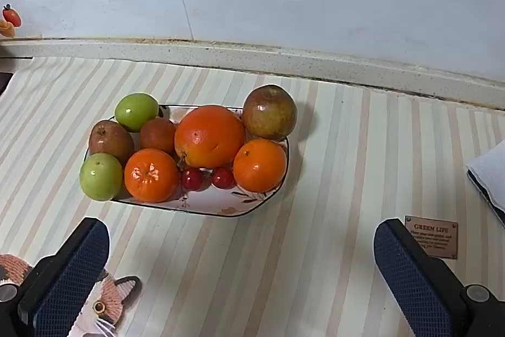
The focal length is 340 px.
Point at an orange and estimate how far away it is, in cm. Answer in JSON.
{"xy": [210, 136], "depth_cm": 38.3}
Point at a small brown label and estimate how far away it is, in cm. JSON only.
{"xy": [434, 235], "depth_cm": 34.3}
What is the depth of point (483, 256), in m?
0.31
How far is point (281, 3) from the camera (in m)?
0.45
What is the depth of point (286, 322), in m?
0.31
